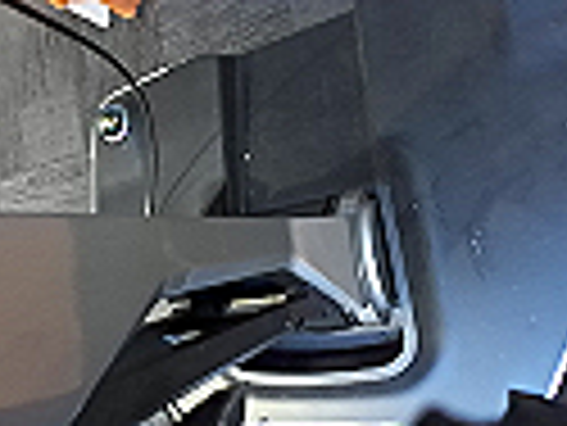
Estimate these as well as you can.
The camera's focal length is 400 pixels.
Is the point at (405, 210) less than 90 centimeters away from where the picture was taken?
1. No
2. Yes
2. Yes
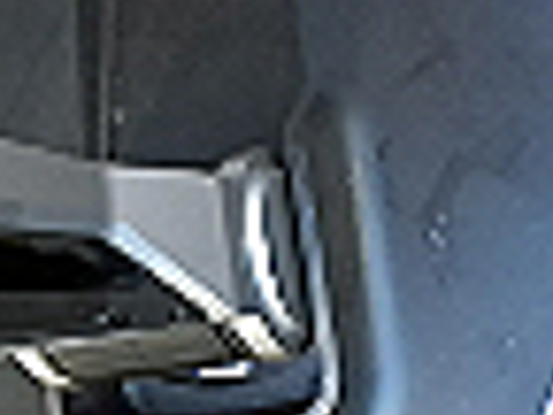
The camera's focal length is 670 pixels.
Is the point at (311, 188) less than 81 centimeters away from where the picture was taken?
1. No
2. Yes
2. Yes
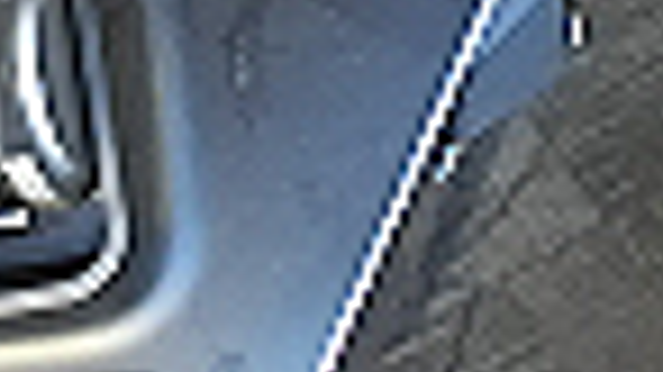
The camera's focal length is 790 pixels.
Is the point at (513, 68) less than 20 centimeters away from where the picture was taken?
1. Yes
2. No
2. No
